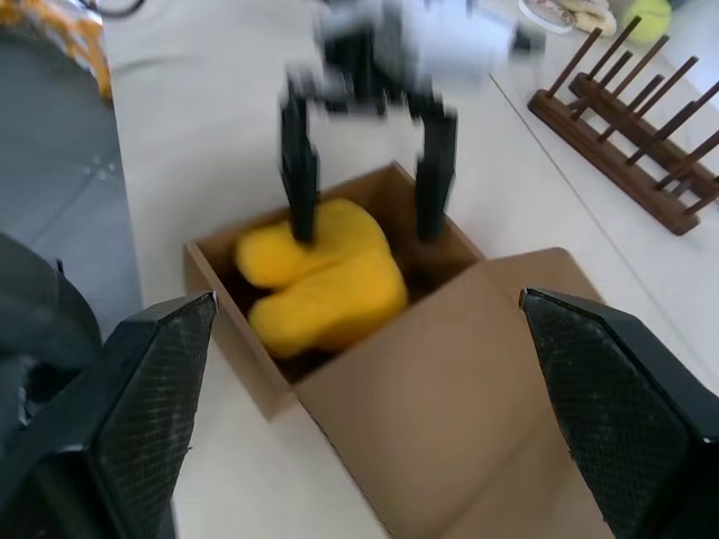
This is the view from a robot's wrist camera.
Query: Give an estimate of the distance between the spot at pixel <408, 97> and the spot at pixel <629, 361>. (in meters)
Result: 0.173 meters
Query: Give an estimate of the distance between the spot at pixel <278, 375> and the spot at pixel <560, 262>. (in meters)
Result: 0.189 meters
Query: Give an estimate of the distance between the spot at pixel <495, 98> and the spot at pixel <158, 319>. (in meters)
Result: 0.511 meters
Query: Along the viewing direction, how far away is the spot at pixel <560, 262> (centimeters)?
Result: 27.3 centimeters
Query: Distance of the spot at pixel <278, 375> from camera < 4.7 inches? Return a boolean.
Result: false
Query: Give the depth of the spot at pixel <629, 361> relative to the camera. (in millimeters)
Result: 67 millimeters
